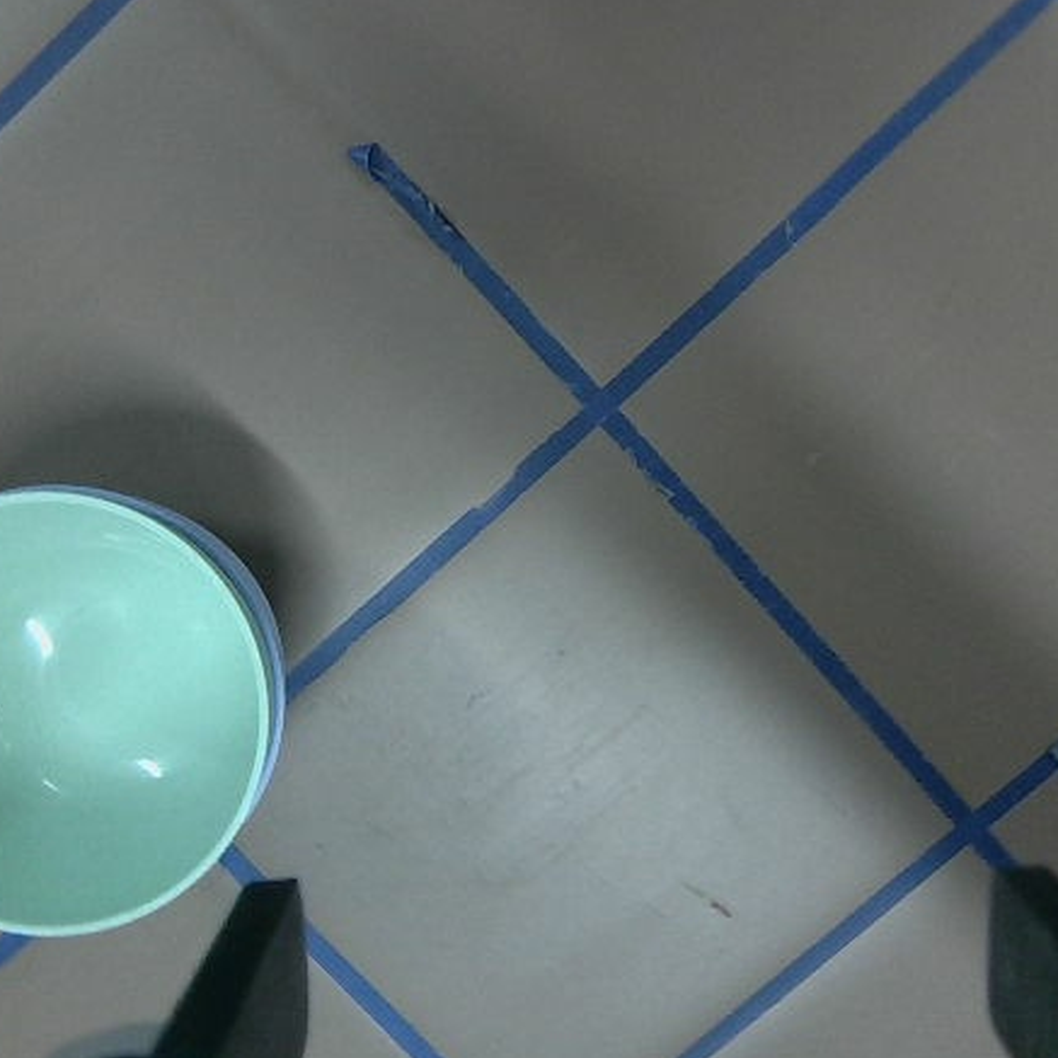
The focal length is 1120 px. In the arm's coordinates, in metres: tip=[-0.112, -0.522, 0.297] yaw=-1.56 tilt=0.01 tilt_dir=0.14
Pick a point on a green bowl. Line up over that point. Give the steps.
Green bowl: at (52, 674)
Where the gripper would land: (588, 559)
Error right in the image: about -0.215 m
Error up in the image: about -0.039 m
Image right, in the arm's axes = (cos(yaw), sin(yaw)) = (cos(-1.56), sin(-1.56)) = (0.011, -1.000)
Image up, in the arm's axes = (-sin(yaw), cos(yaw)) = (1.000, 0.011)
Move = error right * image right + error up * image up = -0.215 * (0.011, -1.000) + (-0.039) * (1.000, 0.011) = (-0.041, 0.215) m
Goal = tip + move = (-0.112, -0.522) + (-0.041, 0.215) = (-0.153, -0.307) m
Distance to move = sqrt((-0.041)^2 + 0.215^2) = 0.219 m
Lined up before moving (within 0.02 m)? 0.219 >= 0.02, so no
